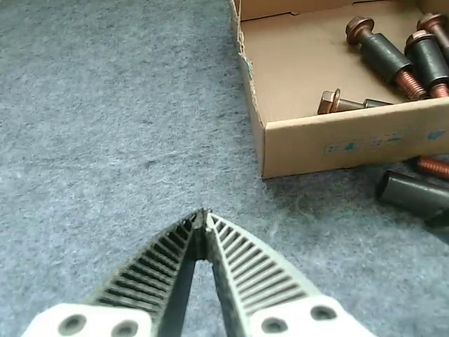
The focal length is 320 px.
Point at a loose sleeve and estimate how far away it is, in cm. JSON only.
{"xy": [414, 193], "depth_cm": 16.3}
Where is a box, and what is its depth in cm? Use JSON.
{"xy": [337, 140], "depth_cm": 15.9}
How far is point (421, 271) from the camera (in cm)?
15.7
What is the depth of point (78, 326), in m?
0.069
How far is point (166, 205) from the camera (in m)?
0.190
